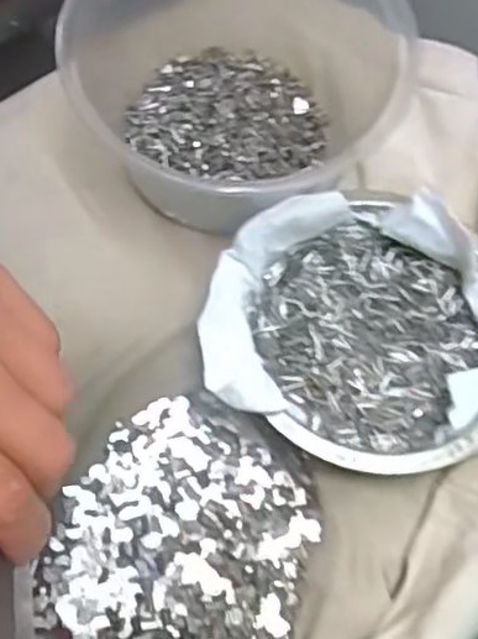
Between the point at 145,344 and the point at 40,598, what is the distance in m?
0.108

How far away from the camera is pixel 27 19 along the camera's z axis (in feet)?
1.324

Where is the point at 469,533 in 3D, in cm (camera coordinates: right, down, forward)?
(8.6, 7.9, 29.3)

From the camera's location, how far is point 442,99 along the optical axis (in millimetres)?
375

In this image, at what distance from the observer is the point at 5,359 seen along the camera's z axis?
0.209 metres

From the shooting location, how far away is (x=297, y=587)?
29.4 cm

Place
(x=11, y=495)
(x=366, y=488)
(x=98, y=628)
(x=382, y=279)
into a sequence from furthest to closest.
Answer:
(x=382, y=279)
(x=366, y=488)
(x=98, y=628)
(x=11, y=495)

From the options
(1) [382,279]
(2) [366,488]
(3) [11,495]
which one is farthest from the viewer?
(1) [382,279]

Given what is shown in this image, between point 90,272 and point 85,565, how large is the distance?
0.415 feet

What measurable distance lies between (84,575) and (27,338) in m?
0.116

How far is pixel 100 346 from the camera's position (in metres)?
0.325

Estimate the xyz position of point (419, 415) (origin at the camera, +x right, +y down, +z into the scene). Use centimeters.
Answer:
(7.4, 3.9, 32.0)

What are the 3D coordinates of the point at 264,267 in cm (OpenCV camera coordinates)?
(1.1, -2.3, 33.8)

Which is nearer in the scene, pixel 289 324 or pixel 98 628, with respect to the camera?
pixel 98 628

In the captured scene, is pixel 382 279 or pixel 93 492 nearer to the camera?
pixel 93 492

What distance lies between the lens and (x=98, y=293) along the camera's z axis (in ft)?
1.106

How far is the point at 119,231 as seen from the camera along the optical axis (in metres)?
0.351

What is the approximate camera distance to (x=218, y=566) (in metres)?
0.288

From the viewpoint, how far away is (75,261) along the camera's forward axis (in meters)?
0.344

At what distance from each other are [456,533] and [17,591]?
167 millimetres

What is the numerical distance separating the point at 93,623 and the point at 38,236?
16.8 cm

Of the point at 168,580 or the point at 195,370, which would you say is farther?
the point at 195,370

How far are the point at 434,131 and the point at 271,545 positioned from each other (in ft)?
0.722
